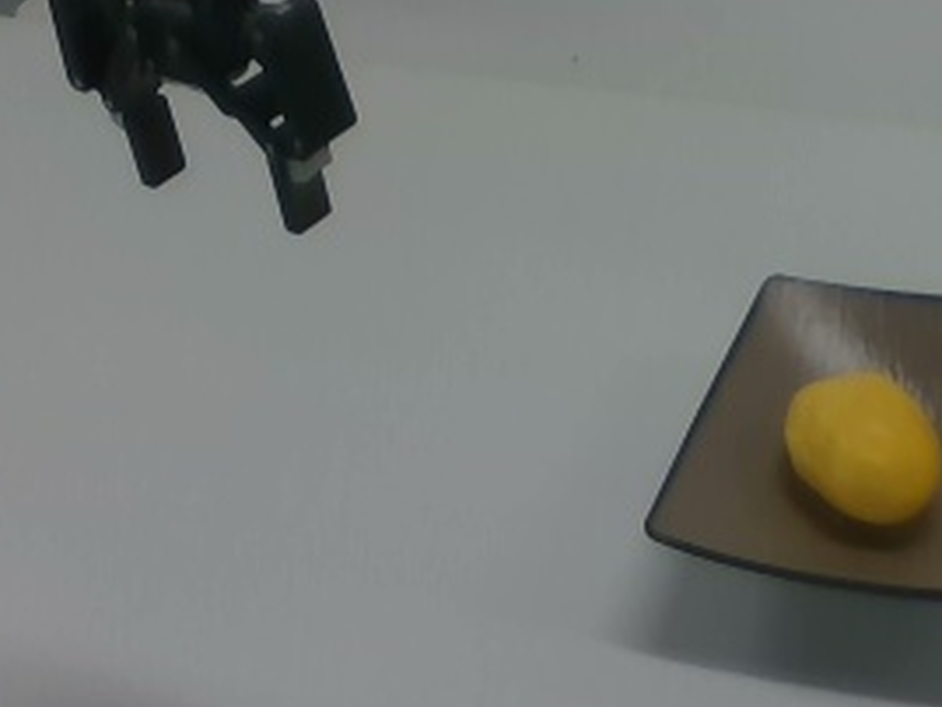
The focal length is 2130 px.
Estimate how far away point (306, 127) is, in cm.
82.7
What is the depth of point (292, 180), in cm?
86.1
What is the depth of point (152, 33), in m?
0.863
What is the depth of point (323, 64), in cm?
83.1
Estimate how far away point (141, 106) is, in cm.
91.6
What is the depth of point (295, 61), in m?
0.820
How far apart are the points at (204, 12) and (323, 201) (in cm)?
9.4
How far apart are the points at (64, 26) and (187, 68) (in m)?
0.085
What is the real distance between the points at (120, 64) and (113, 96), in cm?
3.0
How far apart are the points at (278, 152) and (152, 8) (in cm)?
7.8
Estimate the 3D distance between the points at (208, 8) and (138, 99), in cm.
10.0
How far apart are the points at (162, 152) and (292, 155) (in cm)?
10.1
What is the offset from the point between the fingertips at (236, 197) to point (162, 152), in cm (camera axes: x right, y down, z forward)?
-3.5, -2.0, 2.1
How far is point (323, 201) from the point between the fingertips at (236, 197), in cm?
5.6
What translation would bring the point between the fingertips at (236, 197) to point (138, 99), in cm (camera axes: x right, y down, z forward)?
-4.3, -4.2, 0.6
